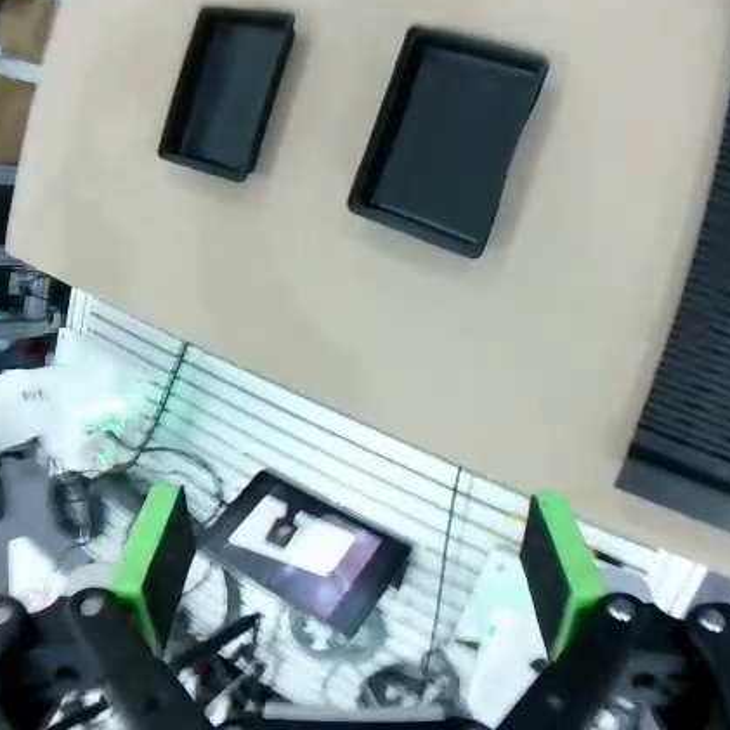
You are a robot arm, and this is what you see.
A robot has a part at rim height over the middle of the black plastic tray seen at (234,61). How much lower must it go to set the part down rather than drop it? 2.8cm
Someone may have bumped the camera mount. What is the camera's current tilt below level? 63 deg
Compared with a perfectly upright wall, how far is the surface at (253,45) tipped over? 89 deg
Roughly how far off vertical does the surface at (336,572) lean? 31 deg
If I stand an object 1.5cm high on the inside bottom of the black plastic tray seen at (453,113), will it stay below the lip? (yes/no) yes
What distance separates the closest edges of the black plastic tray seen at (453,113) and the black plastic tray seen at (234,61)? 12.2cm
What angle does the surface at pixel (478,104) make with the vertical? 89 deg
